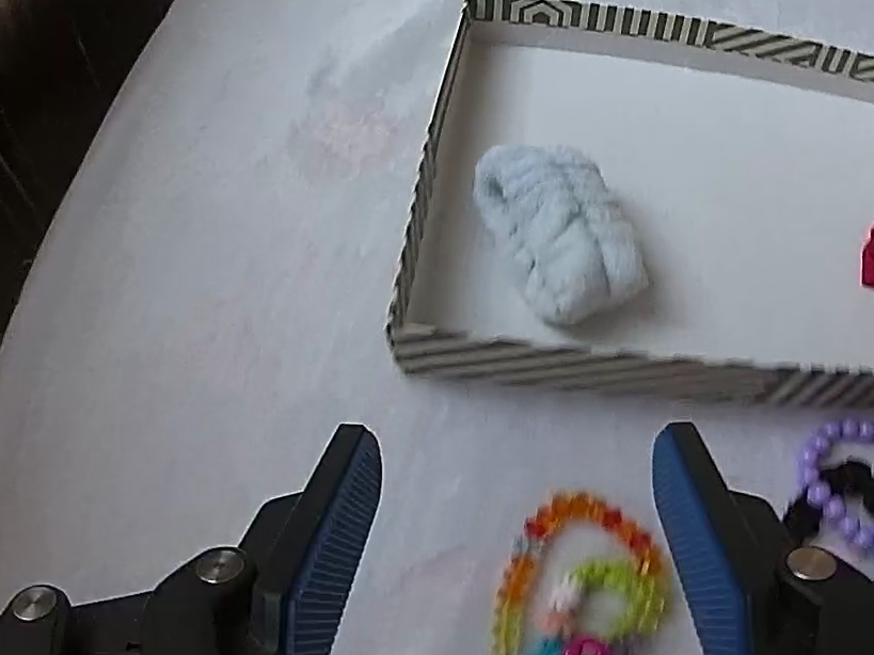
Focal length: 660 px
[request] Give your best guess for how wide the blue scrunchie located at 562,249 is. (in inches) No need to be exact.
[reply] 2 inches.
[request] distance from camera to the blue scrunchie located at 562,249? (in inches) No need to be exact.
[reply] 10 inches.
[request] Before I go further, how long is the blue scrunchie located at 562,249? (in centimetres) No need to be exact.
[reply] 8 centimetres.
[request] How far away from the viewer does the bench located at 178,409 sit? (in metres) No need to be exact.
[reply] 0.24 metres.
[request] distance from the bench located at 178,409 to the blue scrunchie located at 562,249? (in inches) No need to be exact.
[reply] 7 inches.
